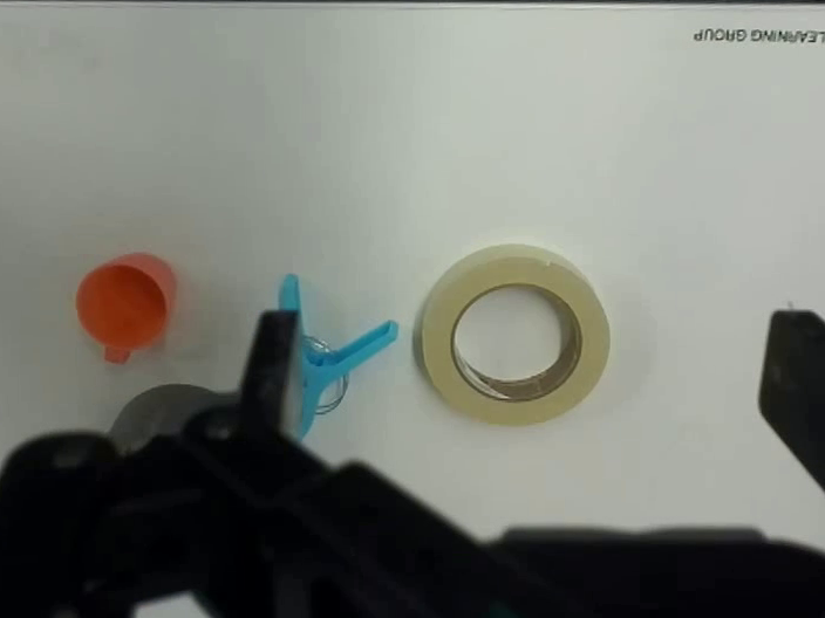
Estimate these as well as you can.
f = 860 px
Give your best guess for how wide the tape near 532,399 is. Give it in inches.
4.6 in
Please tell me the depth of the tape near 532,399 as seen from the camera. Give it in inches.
22.0 in
